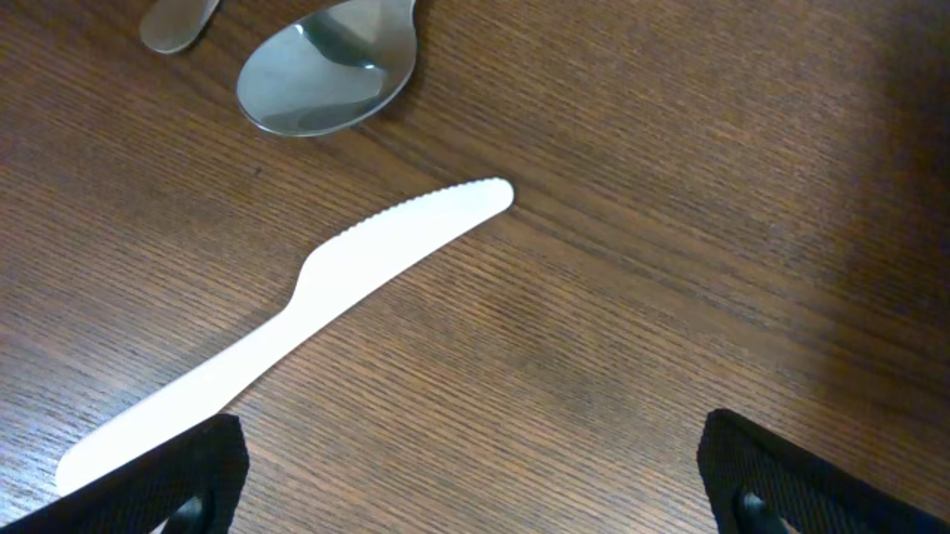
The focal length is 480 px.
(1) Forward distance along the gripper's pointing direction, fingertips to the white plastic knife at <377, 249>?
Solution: 3.0 inches
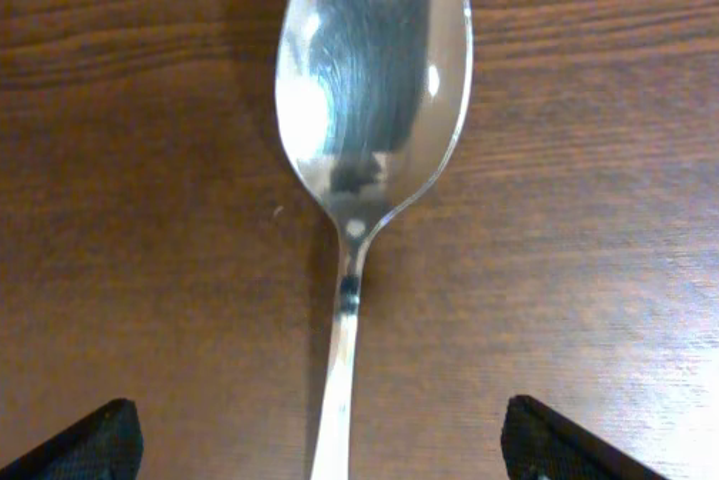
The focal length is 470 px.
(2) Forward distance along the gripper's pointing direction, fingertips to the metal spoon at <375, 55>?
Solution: 1.5 inches
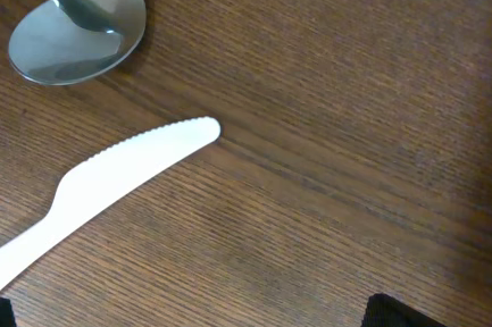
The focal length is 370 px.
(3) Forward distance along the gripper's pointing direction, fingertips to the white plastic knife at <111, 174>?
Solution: 3.0 inches
